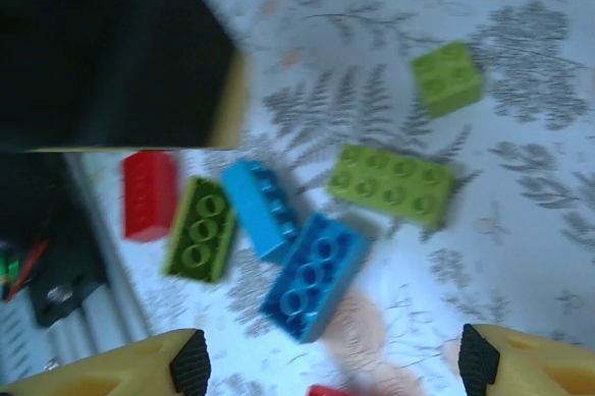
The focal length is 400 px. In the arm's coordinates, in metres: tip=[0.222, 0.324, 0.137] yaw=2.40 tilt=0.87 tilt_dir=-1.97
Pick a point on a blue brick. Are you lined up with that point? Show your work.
Blue brick: at (327, 256)
Spot straight below the gripper: (424, 344)
Offset right in the picture ≈ -0.045 m
Offset up in the picture ≈ 0.046 m
Picture right, in the arm's axes = (cos(yaw), sin(yaw)) = (cos(2.40), sin(2.40)) = (-0.737, 0.675)
Picture up, in the arm's axes = (-sin(yaw), cos(yaw)) = (-0.675, -0.737)
Move = offset right * picture right + offset up * picture up = -0.045 * (-0.737, 0.675) + 0.046 * (-0.675, -0.737) = (0.002, -0.064) m
Goal = tip + move = (0.222, 0.324) + (0.002, -0.064) = (0.224, 0.260) m
Distance to move = sqrt(0.002^2 + (-0.064)^2) = 0.064 m
Lined up (within 0.02 m)? 0.064 >= 0.02, so no
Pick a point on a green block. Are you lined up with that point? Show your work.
Green block: at (406, 186)
Spot straight below the gripper: (424, 344)
Offset right in the picture ≈ 0.002 m
Offset up in the picture ≈ 0.076 m
Picture right, in the arm's axes = (cos(yaw), sin(yaw)) = (cos(2.40), sin(2.40)) = (-0.737, 0.675)
Picture up, in the arm's axes = (-sin(yaw), cos(yaw)) = (-0.675, -0.737)
Move = offset right * picture right + offset up * picture up = 0.002 * (-0.737, 0.675) + 0.076 * (-0.675, -0.737) = (-0.053, -0.055) m
Goal = tip + move = (0.222, 0.324) + (-0.053, -0.055) = (0.169, 0.269) m
Distance to move = sqrt((-0.053)^2 + (-0.055)^2) = 0.076 m
Lined up (within 0.02 m)? 0.076 >= 0.02, so no
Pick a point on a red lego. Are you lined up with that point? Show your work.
Red lego: at (148, 169)
Spot straight below the gripper: (424, 344)
Offset right in the picture ≈ -0.178 m
Offset up in the picture ≈ 0.120 m
Picture right, in the arm's axes = (cos(yaw), sin(yaw)) = (cos(2.40), sin(2.40)) = (-0.737, 0.675)
Picture up, in the arm's axes = (-sin(yaw), cos(yaw)) = (-0.675, -0.737)
Move = offset right * picture right + offset up * picture up = -0.178 * (-0.737, 0.675) + 0.120 * (-0.675, -0.737) = (0.050, -0.209) m
Goal = tip + move = (0.222, 0.324) + (0.050, -0.209) = (0.272, 0.115) m
Distance to move = sqrt(0.050^2 + (-0.209)^2) = 0.215 m
Lined up (within 0.02 m)? 0.215 >= 0.02, so no
